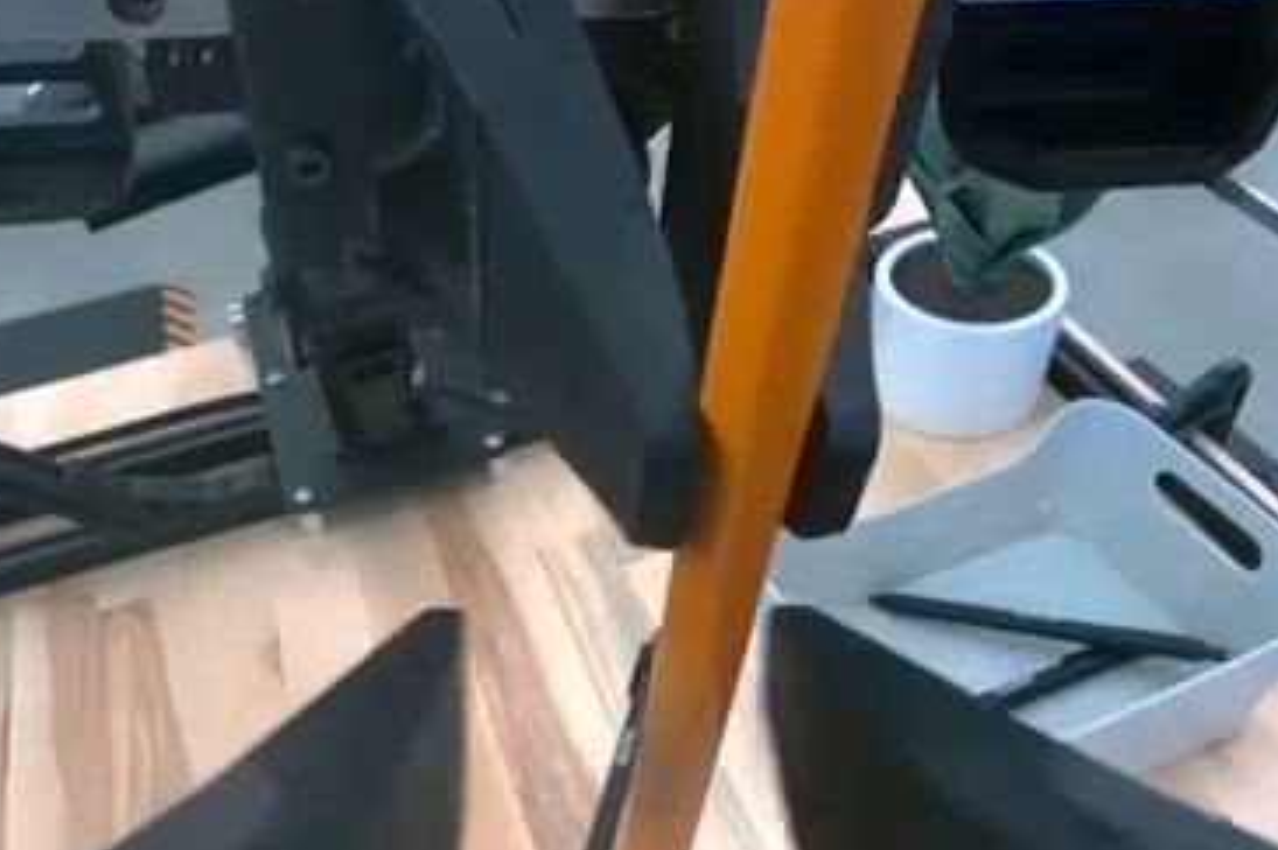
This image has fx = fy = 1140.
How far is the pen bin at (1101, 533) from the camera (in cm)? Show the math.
Real size ≈ 13.0 cm
Edge pixels: (1009, 680), (1135, 415)
Apparent size = sqrt((1135 - 1009)^2 + (680 - 415)^2) = 293 px
Depth = focal length * real size / apparent size = 1140 * 13.0 / 293 = 50.6 cm
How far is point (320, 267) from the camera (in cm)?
13.3
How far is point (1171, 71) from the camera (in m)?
0.16
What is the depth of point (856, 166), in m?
0.06
